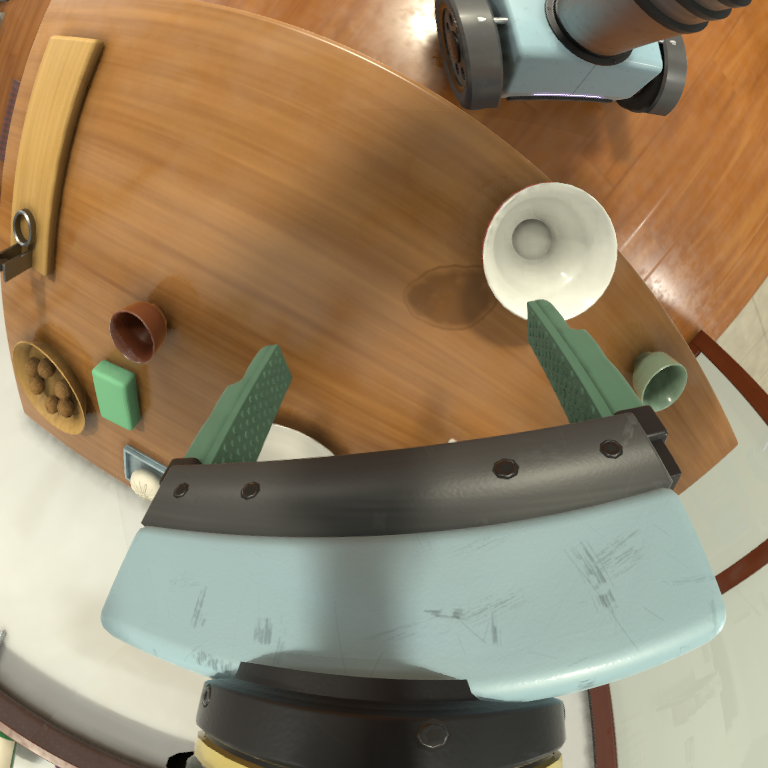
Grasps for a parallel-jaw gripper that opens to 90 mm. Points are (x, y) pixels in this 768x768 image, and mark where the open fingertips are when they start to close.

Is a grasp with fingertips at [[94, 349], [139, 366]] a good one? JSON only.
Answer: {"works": false, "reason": "misses"}

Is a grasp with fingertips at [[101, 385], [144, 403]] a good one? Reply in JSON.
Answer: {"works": true}

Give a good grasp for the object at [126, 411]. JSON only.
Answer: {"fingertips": [[96, 360], [140, 380]]}

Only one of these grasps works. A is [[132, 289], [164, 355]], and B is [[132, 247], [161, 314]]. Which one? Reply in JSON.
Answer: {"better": "A", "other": "finger_hits_object"}

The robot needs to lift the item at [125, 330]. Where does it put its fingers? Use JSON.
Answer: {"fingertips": [[125, 294], [169, 354]]}

